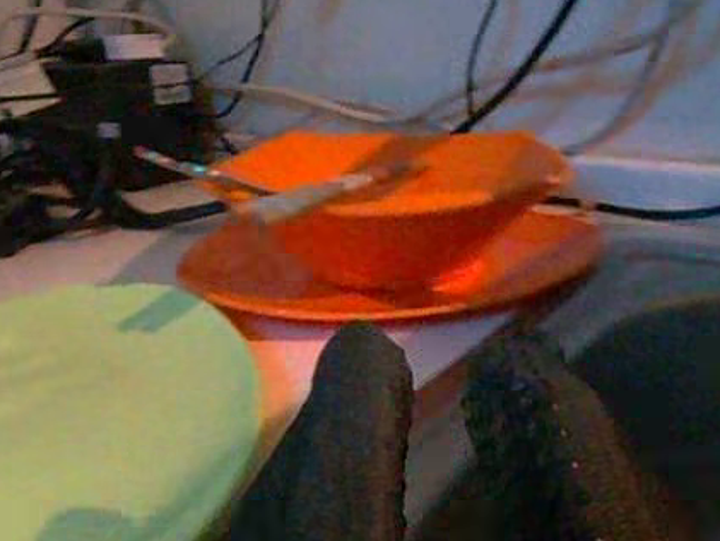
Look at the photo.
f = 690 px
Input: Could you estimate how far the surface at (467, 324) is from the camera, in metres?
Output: 0.303 m
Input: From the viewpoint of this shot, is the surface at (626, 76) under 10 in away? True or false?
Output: false
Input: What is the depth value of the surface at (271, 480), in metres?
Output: 0.069 m
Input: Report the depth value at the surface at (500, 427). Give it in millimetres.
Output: 81 mm
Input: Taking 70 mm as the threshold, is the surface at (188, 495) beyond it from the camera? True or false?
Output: true
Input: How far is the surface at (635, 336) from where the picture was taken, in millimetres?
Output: 312 mm
